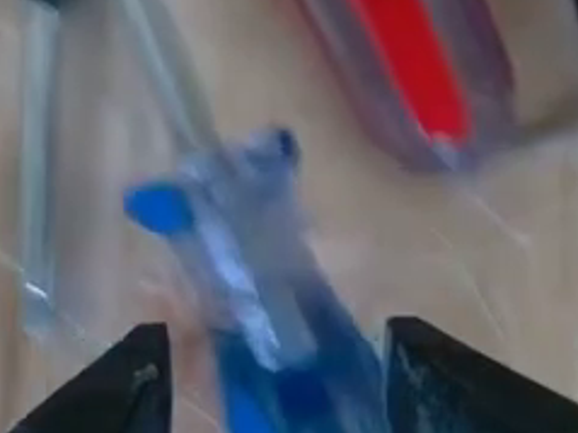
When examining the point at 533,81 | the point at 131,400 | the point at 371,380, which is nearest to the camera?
the point at 131,400

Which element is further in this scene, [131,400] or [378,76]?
[378,76]

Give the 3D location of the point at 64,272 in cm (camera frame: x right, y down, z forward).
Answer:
(-4.3, 1.1, 14.6)

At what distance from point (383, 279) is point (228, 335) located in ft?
0.116

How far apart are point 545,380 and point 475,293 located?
0.082ft

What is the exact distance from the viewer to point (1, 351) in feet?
0.470

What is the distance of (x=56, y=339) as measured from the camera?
14.6 centimetres

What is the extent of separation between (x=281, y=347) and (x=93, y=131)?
2.13 inches

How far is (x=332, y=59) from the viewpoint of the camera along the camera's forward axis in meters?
0.159

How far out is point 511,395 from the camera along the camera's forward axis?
85 millimetres

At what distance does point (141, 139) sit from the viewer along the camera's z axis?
151 millimetres

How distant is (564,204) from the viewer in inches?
6.86

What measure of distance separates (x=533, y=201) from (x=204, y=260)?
73 mm

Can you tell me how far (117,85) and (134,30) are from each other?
0.011 metres

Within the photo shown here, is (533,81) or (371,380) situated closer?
(371,380)

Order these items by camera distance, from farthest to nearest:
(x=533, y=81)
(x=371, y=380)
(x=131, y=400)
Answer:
(x=533, y=81) → (x=371, y=380) → (x=131, y=400)

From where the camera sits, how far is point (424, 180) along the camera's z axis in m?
0.166

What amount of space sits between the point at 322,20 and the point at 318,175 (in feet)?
0.099

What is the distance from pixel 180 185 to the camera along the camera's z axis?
145 mm

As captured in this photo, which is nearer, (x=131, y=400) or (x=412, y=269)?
(x=131, y=400)

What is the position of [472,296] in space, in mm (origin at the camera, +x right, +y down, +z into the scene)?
(38, 17, 169)

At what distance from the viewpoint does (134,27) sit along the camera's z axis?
0.145m

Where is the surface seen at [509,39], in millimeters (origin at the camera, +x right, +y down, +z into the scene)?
(45, -37, 171)
